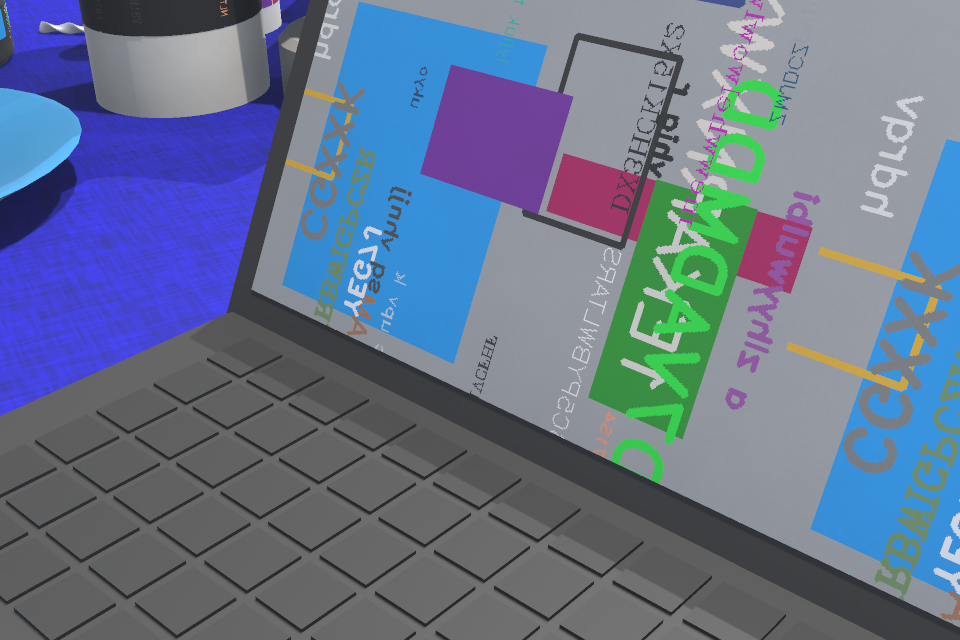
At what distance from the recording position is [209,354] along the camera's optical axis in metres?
0.373

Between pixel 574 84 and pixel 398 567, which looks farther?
pixel 574 84

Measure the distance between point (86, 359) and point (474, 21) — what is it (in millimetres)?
166

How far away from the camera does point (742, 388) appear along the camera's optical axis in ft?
0.936

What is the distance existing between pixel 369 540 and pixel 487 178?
0.104m

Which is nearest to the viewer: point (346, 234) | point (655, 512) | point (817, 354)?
point (817, 354)

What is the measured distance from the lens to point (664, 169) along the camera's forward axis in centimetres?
30.1

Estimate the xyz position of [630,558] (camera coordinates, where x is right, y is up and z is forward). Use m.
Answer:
(0.035, -0.056, 0.287)

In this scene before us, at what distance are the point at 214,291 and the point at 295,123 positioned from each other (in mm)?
81

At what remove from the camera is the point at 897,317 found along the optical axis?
26.4cm

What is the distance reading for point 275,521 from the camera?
0.300 meters

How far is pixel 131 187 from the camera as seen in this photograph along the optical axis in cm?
52.1

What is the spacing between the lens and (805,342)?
0.907ft

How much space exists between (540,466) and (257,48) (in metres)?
0.364

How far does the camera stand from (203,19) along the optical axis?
580 mm

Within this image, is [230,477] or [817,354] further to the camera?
[230,477]

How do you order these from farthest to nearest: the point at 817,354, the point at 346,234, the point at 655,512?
the point at 346,234 → the point at 655,512 → the point at 817,354

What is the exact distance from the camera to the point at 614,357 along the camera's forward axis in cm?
30.7

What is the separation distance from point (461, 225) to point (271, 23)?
428 mm

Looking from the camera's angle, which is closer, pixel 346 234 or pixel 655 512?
pixel 655 512

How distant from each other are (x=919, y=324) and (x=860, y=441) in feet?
0.093

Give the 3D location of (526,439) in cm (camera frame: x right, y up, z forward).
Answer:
(1.2, -3.1, 32.3)

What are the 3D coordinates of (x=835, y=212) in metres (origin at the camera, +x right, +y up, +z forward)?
(0.079, 0.024, 0.274)
